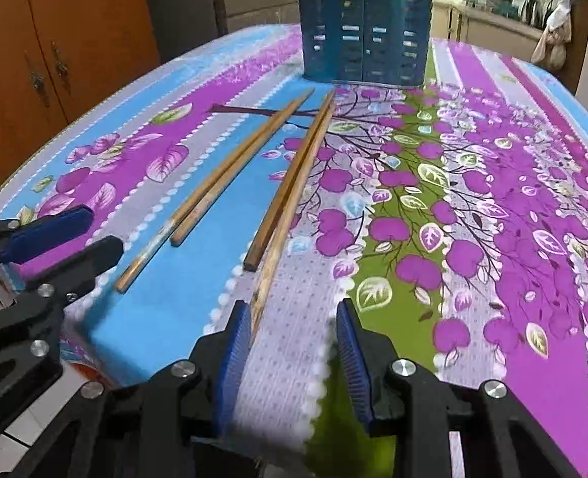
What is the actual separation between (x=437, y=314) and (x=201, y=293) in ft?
0.380

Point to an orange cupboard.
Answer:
(14, 53)

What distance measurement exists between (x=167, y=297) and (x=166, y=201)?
7.9 centimetres

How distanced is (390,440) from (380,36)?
34.4 centimetres

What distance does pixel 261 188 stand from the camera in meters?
0.202

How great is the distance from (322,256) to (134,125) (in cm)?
27.9

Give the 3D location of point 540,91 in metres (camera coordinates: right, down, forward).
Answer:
(0.415, -0.247, 0.352)

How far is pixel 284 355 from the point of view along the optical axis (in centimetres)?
12.6

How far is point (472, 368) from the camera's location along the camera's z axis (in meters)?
0.112

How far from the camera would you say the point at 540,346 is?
11.0cm

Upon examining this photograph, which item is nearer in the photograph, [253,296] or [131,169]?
[253,296]

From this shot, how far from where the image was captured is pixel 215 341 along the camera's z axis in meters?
0.096

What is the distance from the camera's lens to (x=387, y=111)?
0.887 feet

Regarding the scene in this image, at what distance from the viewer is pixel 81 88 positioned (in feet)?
2.163

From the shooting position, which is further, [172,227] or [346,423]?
[172,227]

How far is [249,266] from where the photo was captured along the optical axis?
0.512 feet

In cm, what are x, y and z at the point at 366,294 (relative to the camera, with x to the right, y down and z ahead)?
(3.4, 2.6, 14.3)

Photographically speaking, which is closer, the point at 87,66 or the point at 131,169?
the point at 131,169
